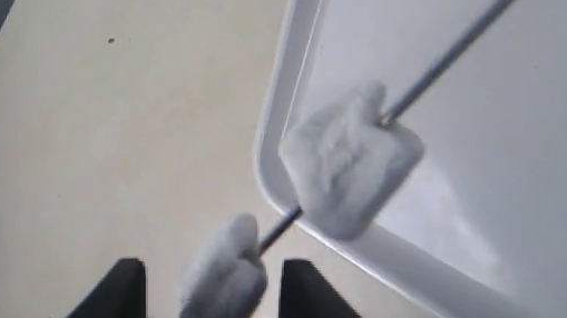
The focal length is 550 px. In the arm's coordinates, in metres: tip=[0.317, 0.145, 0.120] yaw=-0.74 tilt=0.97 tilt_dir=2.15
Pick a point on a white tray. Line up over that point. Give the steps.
White tray: pixel (475, 237)
Spot straight below the gripper: (517, 214)
Offset right in the image ≈ -0.013 m
Offset up in the image ≈ -0.012 m
Image right, in the arm's axes = (cos(yaw), sin(yaw)) = (cos(-0.74), sin(-0.74)) = (0.738, -0.674)
Image up, in the arm's axes = (-sin(yaw), cos(yaw)) = (0.674, 0.738)
Move = offset right * image right + offset up * image up = -0.013 * (0.738, -0.674) + (-0.012) * (0.674, 0.738) = (-0.018, 0.000) m
New position = tip + move = (0.317, 0.145) + (-0.018, 0.000) = (0.299, 0.145) m
Distance to move = sqrt((-0.018)^2 + 0.000^2) = 0.018 m
Lined up before the move (within 0.02 m)? 0.018 < 0.02, so yes
